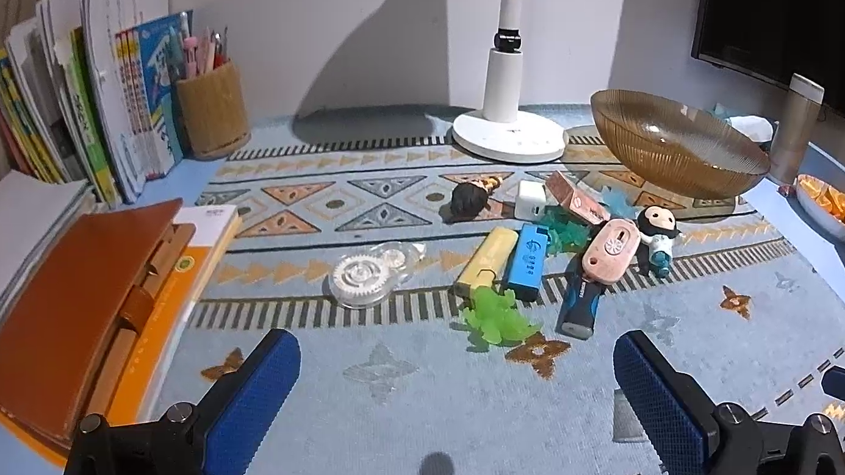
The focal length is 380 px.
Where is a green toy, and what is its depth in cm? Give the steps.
Pixel: (493, 316)
Edges: (474, 289), (516, 342)
Apparent size = √((516 - 474)² + (342 - 289)²) = 68 px
True size ≈ 4.4 cm
Depth = focal length × true size / apparent size = 380 × 4.4 / 68 = 24.6 cm
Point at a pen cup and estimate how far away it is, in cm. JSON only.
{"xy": [212, 104], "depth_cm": 39.4}
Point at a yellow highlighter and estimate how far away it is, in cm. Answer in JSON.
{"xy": [483, 269], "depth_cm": 27.2}
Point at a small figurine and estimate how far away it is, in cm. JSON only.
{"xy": [656, 222], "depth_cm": 29.9}
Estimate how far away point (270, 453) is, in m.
0.16
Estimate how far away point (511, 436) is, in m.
0.18
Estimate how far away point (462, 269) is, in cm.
27.9
